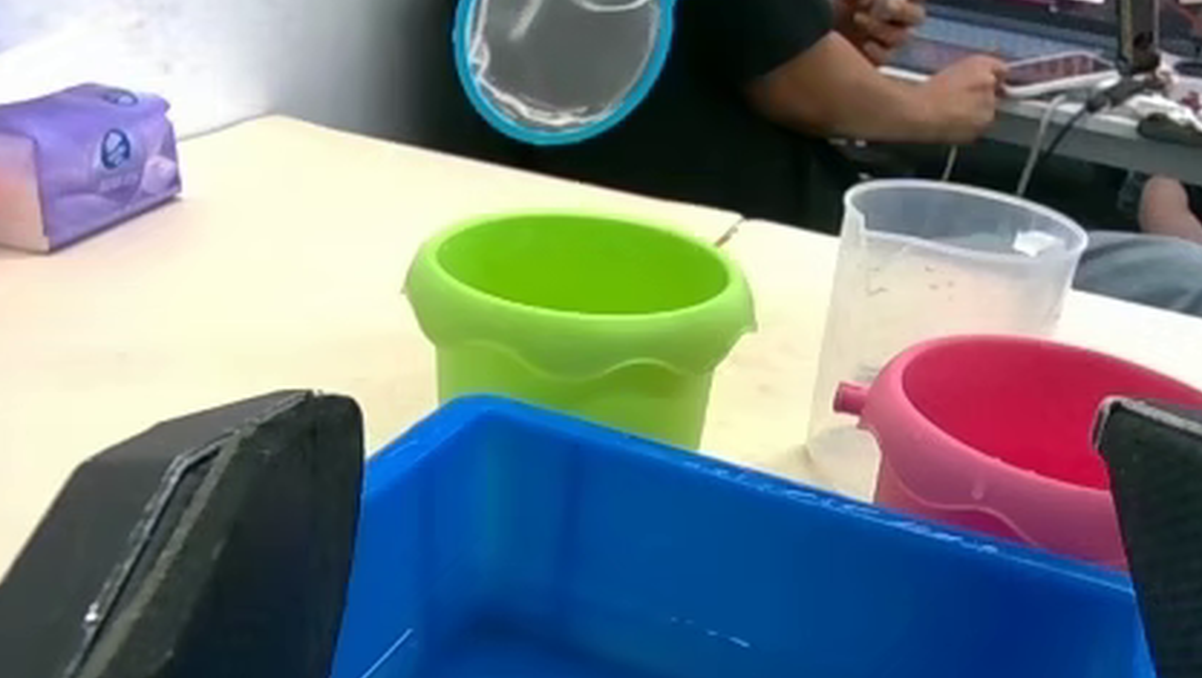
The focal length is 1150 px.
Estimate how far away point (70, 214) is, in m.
0.62
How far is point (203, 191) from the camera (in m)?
0.74
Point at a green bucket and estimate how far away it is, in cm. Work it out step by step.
Position in the image: (655, 330)
Edge pixels: (407, 285), (729, 348)
Span in the image = √((729 − 407)² + (348 − 285)²) = 328 px
Real span ≈ 10.7 cm
Distance from the camera = focal length × real span ÷ span in the image = 1150 × 10.7 ÷ 328 = 37.5 cm
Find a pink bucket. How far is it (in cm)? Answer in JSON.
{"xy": [981, 419], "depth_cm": 39.1}
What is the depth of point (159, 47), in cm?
81.1
